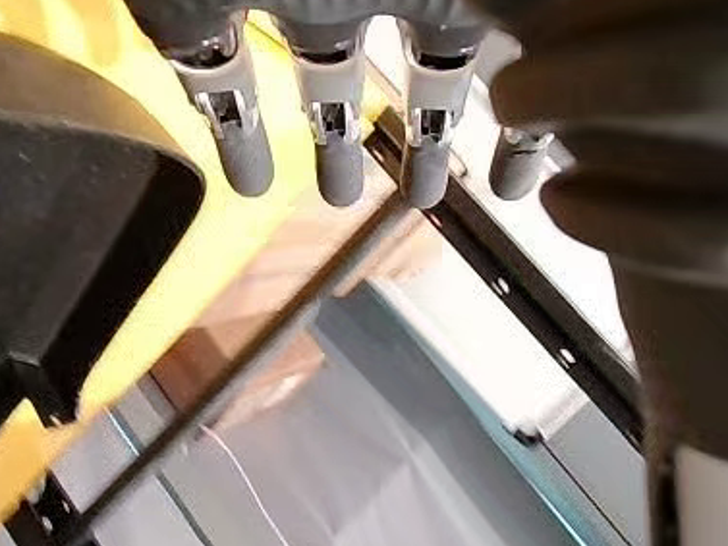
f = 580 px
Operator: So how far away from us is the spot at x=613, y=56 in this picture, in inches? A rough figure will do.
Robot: 2
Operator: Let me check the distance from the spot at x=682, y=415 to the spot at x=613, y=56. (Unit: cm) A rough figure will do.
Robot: 4
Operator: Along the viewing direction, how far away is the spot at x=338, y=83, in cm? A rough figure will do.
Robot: 14
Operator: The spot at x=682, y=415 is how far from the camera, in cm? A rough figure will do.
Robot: 6
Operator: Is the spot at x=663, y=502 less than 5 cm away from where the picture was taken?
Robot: no
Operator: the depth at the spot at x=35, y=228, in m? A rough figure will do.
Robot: 0.24
